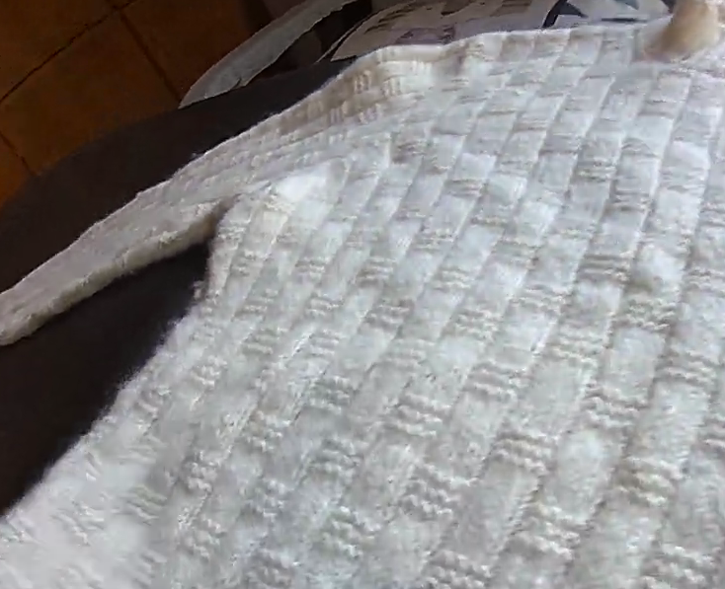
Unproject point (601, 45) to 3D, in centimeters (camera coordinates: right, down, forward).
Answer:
(12.4, -14.9, 30.6)

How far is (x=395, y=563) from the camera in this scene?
134mm

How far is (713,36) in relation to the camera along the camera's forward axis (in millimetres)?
271

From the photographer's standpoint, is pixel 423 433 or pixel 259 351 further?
pixel 259 351

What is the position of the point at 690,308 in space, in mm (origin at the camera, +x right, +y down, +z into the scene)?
(93, 0, 157)

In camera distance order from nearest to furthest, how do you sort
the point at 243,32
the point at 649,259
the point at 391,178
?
1. the point at 649,259
2. the point at 391,178
3. the point at 243,32

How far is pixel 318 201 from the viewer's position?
11.27 inches

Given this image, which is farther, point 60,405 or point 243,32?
point 243,32

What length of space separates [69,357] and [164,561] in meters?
0.199

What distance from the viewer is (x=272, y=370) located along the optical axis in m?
0.214

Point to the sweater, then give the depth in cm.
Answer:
[567, 340], 16.4 cm

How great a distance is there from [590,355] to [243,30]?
5.098 ft

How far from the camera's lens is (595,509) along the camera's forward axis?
0.119m

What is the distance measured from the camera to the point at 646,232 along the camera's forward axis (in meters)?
0.186

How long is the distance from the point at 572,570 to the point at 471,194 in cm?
16.2

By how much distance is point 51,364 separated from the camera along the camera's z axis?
0.342 meters

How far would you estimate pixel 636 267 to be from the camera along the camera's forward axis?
176 millimetres

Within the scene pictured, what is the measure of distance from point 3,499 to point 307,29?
34.23 inches
